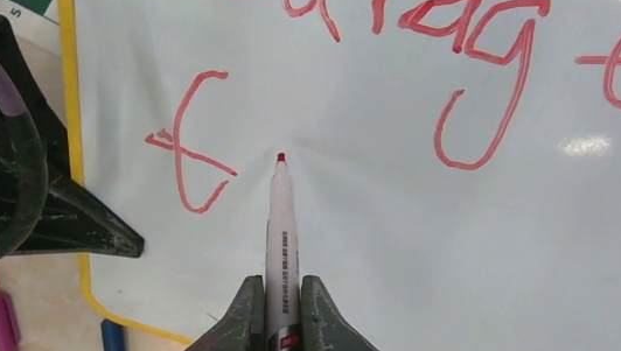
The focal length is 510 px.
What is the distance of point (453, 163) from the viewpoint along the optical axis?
0.645ft

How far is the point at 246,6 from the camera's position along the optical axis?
0.175 meters

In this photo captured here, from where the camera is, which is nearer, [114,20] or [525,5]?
[525,5]

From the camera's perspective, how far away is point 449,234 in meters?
0.218

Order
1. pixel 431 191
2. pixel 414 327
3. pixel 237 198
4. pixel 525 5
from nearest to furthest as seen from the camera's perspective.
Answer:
pixel 525 5 < pixel 431 191 < pixel 237 198 < pixel 414 327

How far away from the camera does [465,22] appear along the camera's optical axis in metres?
0.166

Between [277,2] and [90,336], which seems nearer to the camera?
[277,2]

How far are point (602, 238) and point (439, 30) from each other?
113 mm

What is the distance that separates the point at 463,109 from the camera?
0.183m

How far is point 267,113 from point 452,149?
7.2 cm

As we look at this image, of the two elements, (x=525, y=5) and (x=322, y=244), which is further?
(x=322, y=244)

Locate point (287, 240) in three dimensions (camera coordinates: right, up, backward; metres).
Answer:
(-0.007, -0.020, -0.154)

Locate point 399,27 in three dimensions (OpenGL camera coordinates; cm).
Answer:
(2.9, 4.8, -17.0)

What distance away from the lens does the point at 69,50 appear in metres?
0.195

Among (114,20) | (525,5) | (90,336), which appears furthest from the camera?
(90,336)

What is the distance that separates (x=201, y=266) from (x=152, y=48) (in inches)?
4.61

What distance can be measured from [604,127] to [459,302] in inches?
4.17

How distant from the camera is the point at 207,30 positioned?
7.17 inches

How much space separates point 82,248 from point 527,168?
0.681 ft

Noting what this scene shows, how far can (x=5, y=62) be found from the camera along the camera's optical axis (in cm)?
21.9

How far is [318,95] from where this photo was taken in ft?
0.621

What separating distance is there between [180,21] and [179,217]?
3.77 inches

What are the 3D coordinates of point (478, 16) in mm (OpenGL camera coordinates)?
(53, 50, -164)
